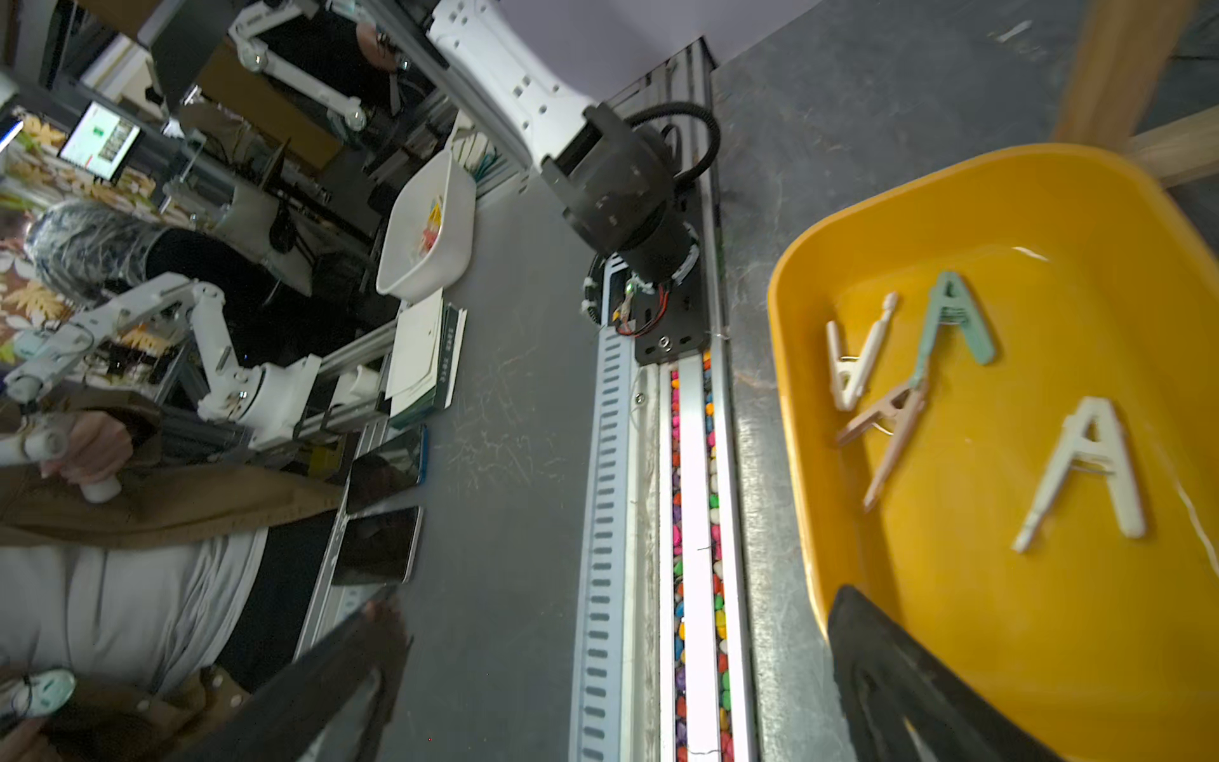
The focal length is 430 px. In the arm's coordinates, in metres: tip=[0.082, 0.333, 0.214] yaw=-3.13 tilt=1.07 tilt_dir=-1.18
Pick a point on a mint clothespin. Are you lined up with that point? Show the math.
Mint clothespin: pixel (954, 308)
Going straight down, the gripper lands at: (815, 618)
Error right in the image ~ 0.111 m
Error up in the image ~ 0.151 m
Image right, in the arm's axes = (cos(yaw), sin(yaw)) = (cos(-3.13), sin(-3.13)) = (-1.000, -0.012)
Image up, in the arm's axes = (-sin(yaw), cos(yaw)) = (0.012, -1.000)
Move = error right * image right + error up * image up = 0.111 * (-1.000, -0.012) + 0.151 * (0.012, -1.000) = (-0.109, -0.152) m
New position = tip + move = (0.082, 0.333) + (-0.109, -0.152) = (-0.027, 0.181) m
Distance to move = sqrt((-0.109)**2 + (-0.152)**2) = 0.187 m
Lined up (within 0.02 m)? 0.187 >= 0.02, so no
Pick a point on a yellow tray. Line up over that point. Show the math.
Yellow tray: pixel (1077, 630)
Going straight down, the gripper lands at: (815, 618)
Error right in the image ~ 0.108 m
Error up in the image ~ -0.003 m
Image right, in the arm's axes = (cos(yaw), sin(yaw)) = (cos(-3.13), sin(-3.13)) = (-1.000, -0.012)
Image up, in the arm's axes = (-sin(yaw), cos(yaw)) = (0.012, -1.000)
Move = error right * image right + error up * image up = 0.108 * (-1.000, -0.012) + (-0.003) * (0.012, -1.000) = (-0.108, 0.002) m
New position = tip + move = (0.082, 0.333) + (-0.108, 0.002) = (-0.026, 0.335) m
Distance to move = sqrt((-0.108)**2 + 0.002**2) = 0.108 m
Already lined up (within 0.02 m)? 0.108 >= 0.02, so no
